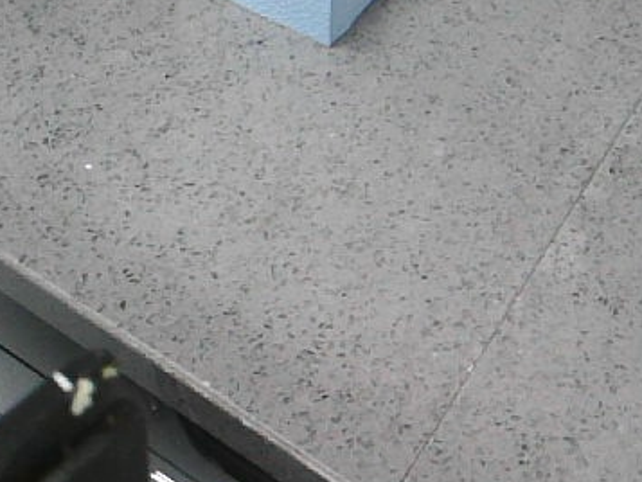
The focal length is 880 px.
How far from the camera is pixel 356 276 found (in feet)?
1.150

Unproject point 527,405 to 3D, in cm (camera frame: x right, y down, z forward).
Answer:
(7.5, 5.9, 32.2)

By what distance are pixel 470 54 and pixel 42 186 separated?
0.662 ft

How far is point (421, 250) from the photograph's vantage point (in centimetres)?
35.7

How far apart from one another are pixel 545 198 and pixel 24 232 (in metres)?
0.212

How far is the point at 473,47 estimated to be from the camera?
0.419 m

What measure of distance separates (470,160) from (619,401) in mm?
119

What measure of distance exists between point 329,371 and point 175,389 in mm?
58

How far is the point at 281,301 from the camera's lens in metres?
0.344

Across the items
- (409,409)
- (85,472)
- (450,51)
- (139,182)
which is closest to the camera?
(85,472)

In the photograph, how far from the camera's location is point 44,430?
0.095 metres

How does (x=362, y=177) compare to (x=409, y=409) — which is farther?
(x=362, y=177)

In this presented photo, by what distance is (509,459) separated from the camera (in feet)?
1.022

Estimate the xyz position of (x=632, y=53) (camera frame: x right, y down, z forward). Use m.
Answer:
(0.153, -0.092, 0.420)

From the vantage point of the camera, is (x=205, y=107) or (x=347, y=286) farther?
(x=205, y=107)

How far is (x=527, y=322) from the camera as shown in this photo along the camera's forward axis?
340 millimetres

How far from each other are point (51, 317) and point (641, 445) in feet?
0.748

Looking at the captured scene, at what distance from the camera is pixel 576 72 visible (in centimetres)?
41.2

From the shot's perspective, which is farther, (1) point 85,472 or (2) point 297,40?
(2) point 297,40

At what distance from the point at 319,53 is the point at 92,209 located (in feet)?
0.421

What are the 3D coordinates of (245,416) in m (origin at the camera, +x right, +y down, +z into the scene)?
(-0.026, 0.061, 0.319)

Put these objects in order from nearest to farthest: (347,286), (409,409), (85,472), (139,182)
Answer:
(85,472)
(409,409)
(347,286)
(139,182)

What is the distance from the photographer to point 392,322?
0.340 m
